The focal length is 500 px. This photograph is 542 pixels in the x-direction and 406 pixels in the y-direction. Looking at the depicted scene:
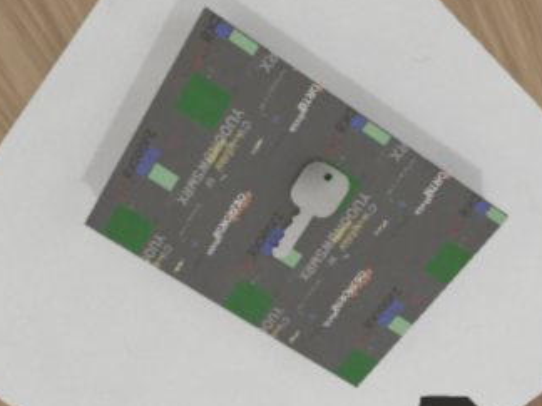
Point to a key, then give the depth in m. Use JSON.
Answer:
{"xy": [311, 201], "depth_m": 0.240}

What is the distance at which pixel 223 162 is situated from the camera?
23.7 centimetres

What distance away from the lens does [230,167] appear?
23.8 centimetres

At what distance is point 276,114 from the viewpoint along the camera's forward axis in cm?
23.3

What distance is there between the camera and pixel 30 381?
29.1 centimetres

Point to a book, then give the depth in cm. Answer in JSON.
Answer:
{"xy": [240, 204], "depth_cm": 24.2}

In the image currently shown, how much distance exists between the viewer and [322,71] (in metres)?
0.26

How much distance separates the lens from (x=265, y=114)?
23.3 centimetres

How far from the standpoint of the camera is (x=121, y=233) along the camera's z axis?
24.3 centimetres

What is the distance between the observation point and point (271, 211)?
0.24m
